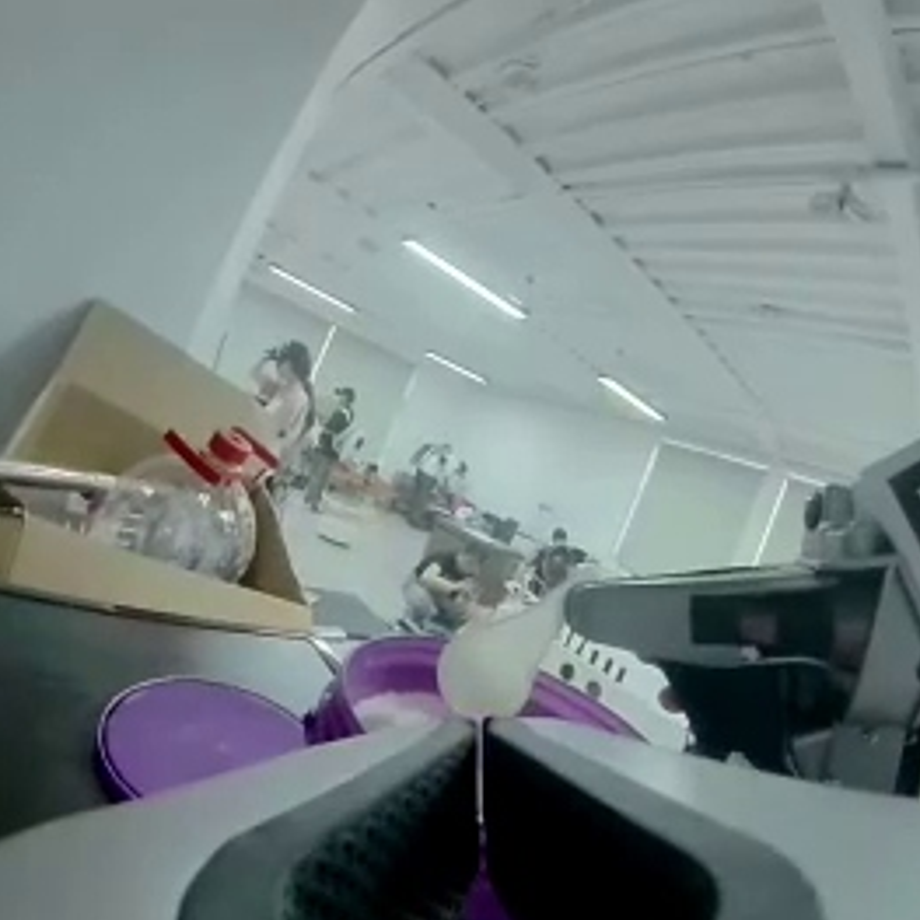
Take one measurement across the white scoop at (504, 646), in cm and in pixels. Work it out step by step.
Actual size ≈ 4.1 cm
Opposite edges: (464, 627), (540, 663)
Size in pixels = √((540 - 464)² + (663 - 627)²) = 84 px
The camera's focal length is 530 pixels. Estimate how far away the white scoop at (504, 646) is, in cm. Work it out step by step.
Distance from the camera = focal length · actual size / size in pixels = 530 · 4.1 / 84 = 25.9 cm
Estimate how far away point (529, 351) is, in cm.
493.7
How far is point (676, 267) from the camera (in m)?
2.977
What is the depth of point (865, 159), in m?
1.499
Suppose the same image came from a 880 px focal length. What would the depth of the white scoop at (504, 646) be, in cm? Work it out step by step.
Distance from the camera = focal length · actual size / size in pixels = 880 · 4.1 / 84 = 43.0 cm
